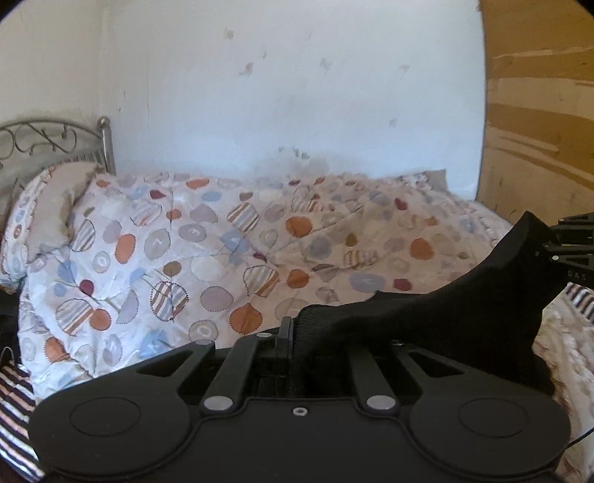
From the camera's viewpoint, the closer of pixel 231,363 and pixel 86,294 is pixel 231,363.
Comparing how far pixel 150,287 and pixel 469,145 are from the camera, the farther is pixel 469,145.
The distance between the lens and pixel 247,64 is 115.9 cm.
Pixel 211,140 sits 135.1 cm from the camera.
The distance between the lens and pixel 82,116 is 103.8 cm.
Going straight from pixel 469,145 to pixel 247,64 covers 131.0 cm.
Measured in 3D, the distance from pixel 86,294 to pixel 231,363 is 55.4 cm.
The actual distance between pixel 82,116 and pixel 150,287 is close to 140.4 cm.
